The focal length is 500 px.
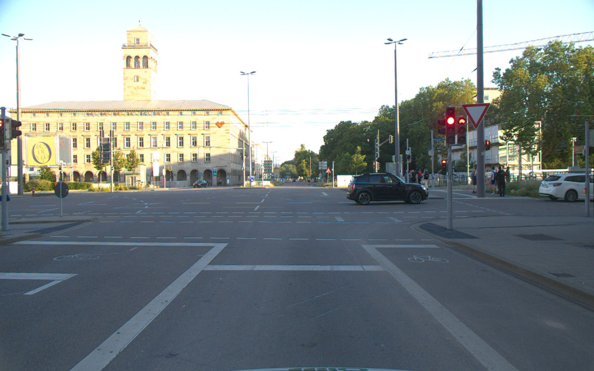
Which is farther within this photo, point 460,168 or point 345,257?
point 460,168

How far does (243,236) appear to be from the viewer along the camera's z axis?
1363 centimetres

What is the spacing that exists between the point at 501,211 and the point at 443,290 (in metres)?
15.5

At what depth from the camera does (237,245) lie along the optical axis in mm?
11736

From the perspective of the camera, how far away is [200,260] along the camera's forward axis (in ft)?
31.7

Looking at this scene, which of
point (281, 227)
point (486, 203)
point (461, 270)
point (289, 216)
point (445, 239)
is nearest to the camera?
point (461, 270)

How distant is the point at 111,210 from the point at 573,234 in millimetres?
19663

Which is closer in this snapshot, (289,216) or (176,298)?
(176,298)

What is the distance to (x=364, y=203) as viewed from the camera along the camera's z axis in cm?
2658

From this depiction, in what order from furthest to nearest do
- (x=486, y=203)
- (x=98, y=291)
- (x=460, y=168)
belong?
1. (x=460, y=168)
2. (x=486, y=203)
3. (x=98, y=291)

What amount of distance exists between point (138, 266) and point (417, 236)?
7.86 m

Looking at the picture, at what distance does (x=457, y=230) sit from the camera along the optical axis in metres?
14.8

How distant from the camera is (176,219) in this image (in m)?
18.3

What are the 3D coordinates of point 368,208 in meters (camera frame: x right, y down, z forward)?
(3.17, 1.17, 23.66)

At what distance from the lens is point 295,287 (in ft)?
23.9

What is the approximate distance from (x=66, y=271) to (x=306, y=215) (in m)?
12.4

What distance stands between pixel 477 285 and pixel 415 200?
1882 cm

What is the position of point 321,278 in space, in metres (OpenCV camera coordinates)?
(0.31, 1.45, 7.92)

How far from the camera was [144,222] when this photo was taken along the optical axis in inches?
682

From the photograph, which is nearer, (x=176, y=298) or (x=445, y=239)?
(x=176, y=298)

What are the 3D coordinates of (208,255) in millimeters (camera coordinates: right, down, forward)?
(-1943, 1441, 10341)

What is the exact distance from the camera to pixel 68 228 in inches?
604

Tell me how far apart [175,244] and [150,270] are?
336 centimetres
